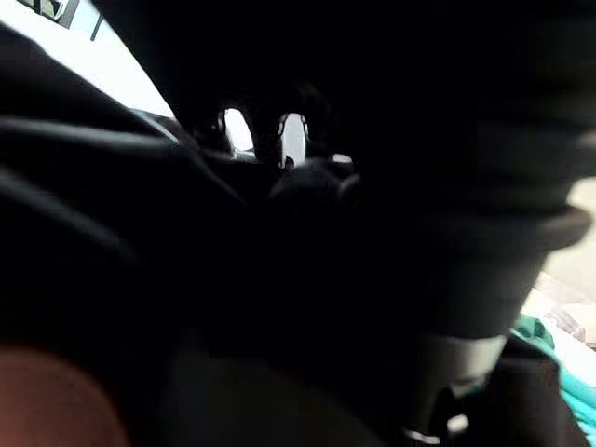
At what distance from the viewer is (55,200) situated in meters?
0.062

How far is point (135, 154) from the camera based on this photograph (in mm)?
73

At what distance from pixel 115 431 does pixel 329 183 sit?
0.224 feet

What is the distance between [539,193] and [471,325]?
27 millimetres

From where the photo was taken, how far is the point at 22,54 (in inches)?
2.98

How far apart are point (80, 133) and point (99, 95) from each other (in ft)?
0.071

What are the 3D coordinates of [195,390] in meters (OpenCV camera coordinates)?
(-0.023, 0.033, 0.059)

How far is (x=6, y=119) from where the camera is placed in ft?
0.207

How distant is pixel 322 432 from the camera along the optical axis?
6.1 cm

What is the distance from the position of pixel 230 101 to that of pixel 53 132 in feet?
0.136

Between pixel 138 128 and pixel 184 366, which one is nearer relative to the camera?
pixel 184 366

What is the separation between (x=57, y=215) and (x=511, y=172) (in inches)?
3.46

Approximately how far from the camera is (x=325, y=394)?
5.8 centimetres

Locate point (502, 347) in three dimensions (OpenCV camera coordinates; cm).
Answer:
(4.1, 2.4, 6.0)

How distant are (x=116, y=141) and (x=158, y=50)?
0.080 feet

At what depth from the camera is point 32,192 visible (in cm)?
6.0

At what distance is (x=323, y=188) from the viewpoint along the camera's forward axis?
0.221 ft

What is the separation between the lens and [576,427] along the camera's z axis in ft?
0.202

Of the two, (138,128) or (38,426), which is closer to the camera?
(38,426)

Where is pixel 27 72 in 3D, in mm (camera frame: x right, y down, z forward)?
(-75, -43, 74)

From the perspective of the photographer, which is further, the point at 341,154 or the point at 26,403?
the point at 341,154
